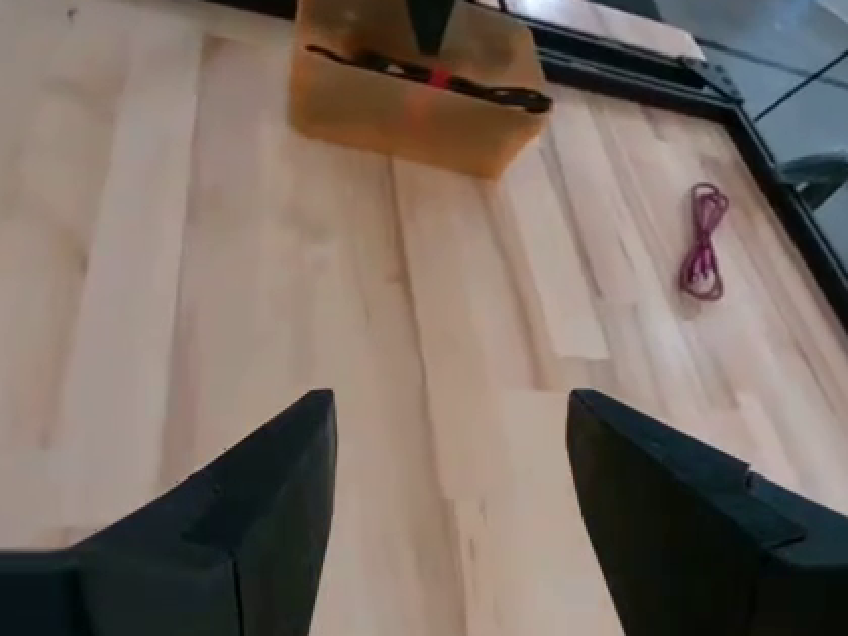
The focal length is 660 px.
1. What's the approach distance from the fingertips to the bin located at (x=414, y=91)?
Still 35.0 cm.
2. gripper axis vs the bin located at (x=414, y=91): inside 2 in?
yep
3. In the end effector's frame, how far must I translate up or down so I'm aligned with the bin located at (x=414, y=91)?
Go 3.4 cm up.
